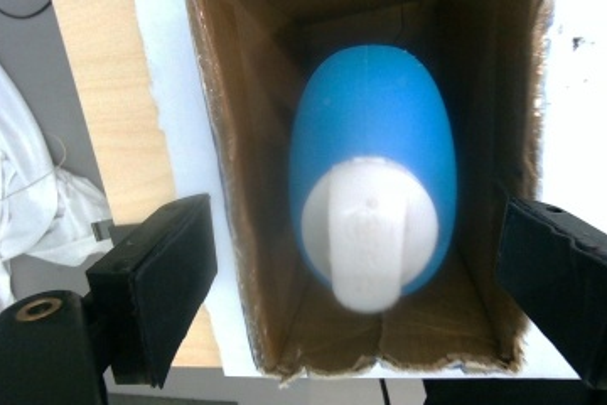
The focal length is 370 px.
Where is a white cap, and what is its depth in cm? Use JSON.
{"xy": [368, 223], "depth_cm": 6.7}
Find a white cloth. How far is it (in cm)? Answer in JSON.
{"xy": [32, 206], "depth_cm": 107.1}
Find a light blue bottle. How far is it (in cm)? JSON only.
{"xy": [373, 167], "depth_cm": 7.0}
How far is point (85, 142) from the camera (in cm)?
104.6
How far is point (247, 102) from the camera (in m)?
0.14
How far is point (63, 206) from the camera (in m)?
1.08
